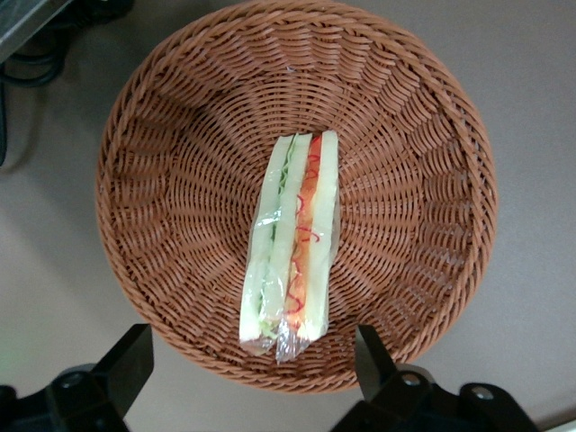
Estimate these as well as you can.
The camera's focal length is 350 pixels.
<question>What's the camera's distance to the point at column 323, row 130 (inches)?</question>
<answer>10.7 in</answer>
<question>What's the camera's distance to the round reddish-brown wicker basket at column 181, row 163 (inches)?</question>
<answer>11.6 in</answer>
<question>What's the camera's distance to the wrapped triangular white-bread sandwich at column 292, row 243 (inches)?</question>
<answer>8.3 in</answer>
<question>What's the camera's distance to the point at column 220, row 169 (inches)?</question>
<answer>11.5 in</answer>
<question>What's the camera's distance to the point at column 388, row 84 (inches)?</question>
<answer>9.5 in</answer>
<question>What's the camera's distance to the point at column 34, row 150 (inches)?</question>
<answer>13.0 in</answer>
